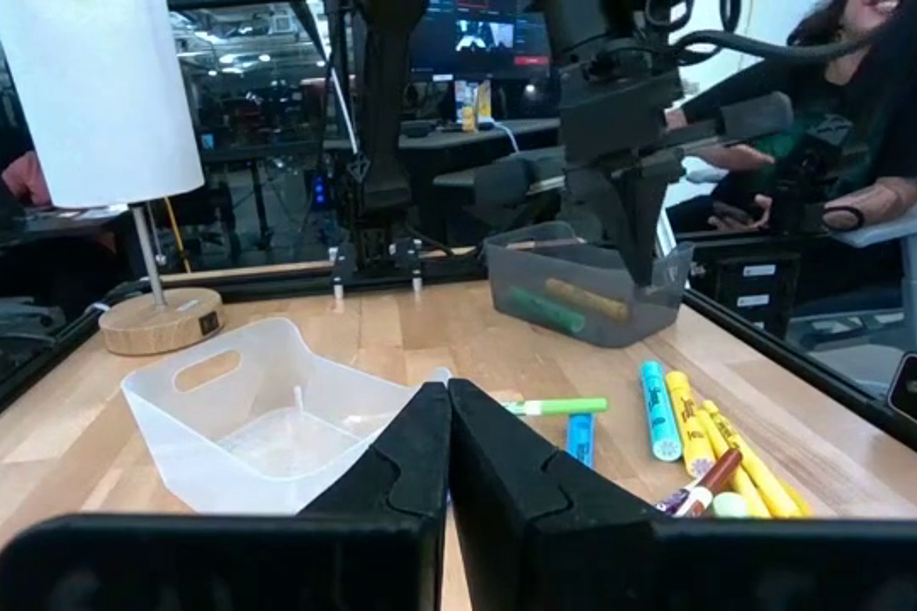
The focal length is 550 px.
<question>Suppose the image is a map with north at the top. Is the yellow highlighter at (780, 503) north of the green marker at (561, 406)?</question>
<answer>No</answer>
<question>If the image were mirrored left-to-right, which side would the green marker at (561, 406) be on relative to the yellow highlighter at (780, 503), right or left?</question>
<answer>Right</answer>
<question>If a scanner swept across the photo starting from its left edge, which would it reach first, the green marker at (561, 406) or the yellow highlighter at (780, 503)?</question>
<answer>The green marker</answer>
